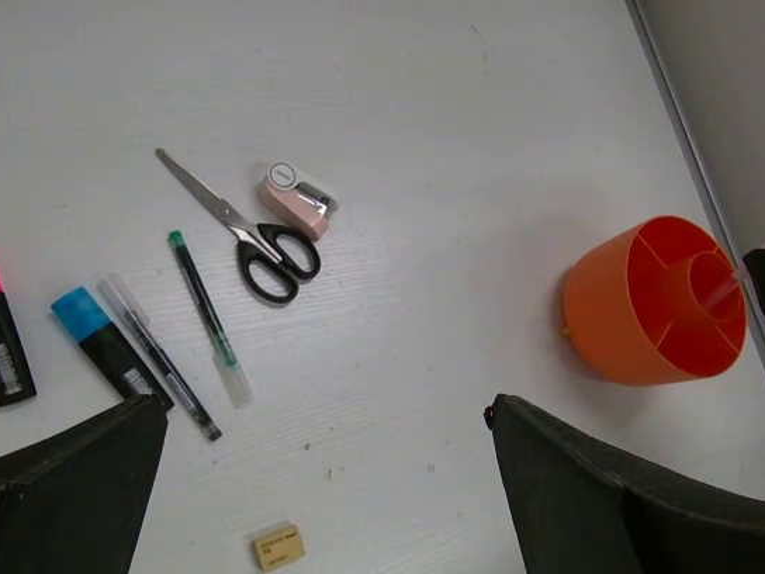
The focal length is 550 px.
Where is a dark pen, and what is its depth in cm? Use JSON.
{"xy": [162, 369], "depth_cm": 39.0}
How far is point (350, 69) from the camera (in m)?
0.514
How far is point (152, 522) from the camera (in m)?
0.372
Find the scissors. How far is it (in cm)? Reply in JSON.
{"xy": [253, 248], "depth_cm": 43.4}
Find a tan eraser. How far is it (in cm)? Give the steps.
Location: (277, 547)
Edge pixels: (254, 556), (302, 536)
Apparent size = sqrt((302 - 254)**2 + (556 - 536)**2) = 52 px
Physical size ~ 3.6 cm
Depth = focal length * physical size / apparent size = 550 * 3.6 / 52 = 38.1 cm
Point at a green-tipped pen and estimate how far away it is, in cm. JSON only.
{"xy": [203, 301], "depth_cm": 41.1}
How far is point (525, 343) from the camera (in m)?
0.519
